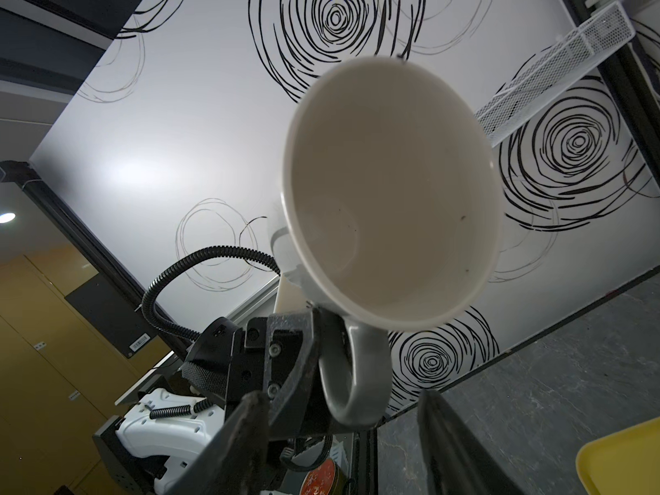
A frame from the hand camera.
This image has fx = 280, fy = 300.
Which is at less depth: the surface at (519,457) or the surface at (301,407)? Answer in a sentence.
Weighing the surface at (519,457) against the surface at (301,407) for camera distance, the nearer is the surface at (301,407).
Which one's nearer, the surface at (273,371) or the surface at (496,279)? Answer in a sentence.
The nearer to the camera, of the surface at (273,371) and the surface at (496,279), is the surface at (273,371).
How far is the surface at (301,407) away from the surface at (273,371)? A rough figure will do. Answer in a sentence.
A string stretched from the surface at (301,407) to the surface at (273,371) would measure 3 centimetres.
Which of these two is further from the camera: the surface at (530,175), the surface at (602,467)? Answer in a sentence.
Comparing how far the surface at (530,175) and the surface at (602,467) are from the camera, the farther is the surface at (530,175).
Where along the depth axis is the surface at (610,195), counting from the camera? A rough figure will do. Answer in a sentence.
From the viewpoint of this photo, the surface at (610,195) is 50 centimetres away.
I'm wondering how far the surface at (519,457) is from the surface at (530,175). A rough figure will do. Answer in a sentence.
The vector from the surface at (530,175) to the surface at (519,457) has a length of 45 centimetres.
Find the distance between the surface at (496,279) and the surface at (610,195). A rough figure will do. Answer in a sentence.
The surface at (496,279) and the surface at (610,195) are 25 centimetres apart.
